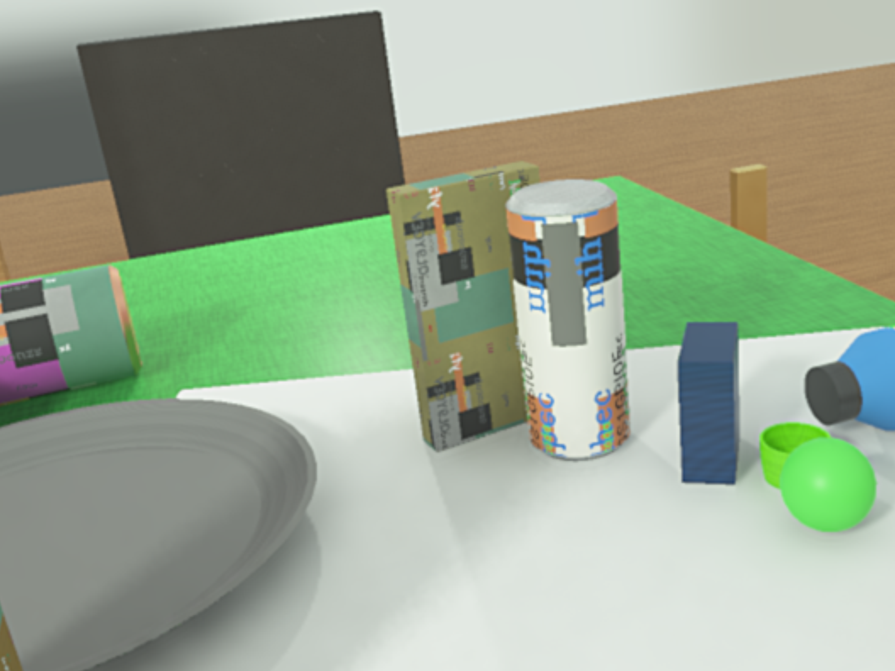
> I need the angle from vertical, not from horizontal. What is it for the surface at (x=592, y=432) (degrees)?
0°
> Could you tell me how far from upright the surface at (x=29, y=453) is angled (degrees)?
62°
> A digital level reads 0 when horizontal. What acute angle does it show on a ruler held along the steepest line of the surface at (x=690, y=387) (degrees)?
90°
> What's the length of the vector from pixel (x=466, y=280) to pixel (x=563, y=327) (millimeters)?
62 mm
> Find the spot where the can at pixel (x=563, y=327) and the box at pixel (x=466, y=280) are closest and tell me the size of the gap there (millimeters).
8 mm
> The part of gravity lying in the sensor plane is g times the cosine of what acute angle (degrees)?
22°
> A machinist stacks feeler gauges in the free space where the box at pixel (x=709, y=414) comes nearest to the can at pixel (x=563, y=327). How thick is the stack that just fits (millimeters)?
30 mm
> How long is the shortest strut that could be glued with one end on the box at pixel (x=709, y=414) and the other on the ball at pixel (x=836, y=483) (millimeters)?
30 mm
